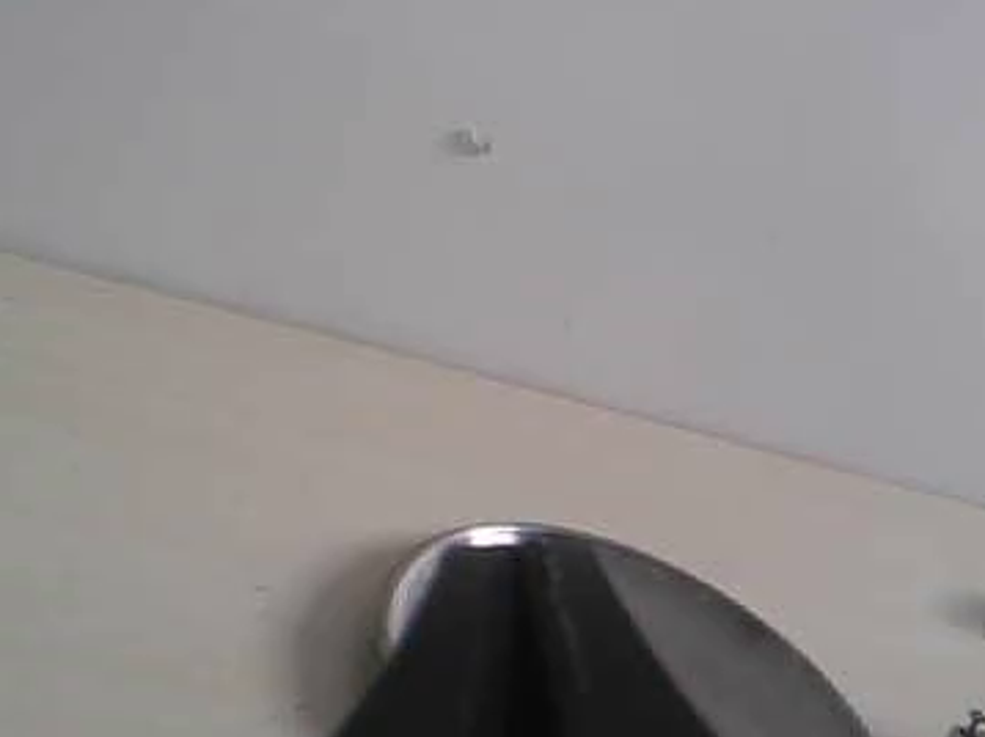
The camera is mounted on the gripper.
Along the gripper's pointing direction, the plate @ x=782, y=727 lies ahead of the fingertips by 0.336m.
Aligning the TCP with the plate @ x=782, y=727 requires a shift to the right.
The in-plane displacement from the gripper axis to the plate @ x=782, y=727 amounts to 0.103m right and 0.278m down.
